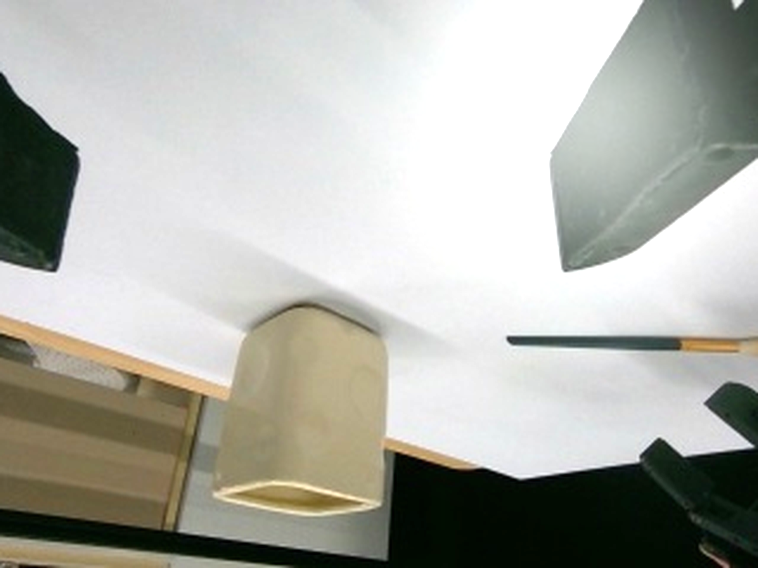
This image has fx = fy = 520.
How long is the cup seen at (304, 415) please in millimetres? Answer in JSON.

{"answer_mm": 135}

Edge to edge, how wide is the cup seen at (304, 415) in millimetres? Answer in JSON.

{"answer_mm": 96}

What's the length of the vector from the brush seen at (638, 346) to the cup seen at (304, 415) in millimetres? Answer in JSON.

{"answer_mm": 219}

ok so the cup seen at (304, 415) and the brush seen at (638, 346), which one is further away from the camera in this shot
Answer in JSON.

{"answer": "brush"}

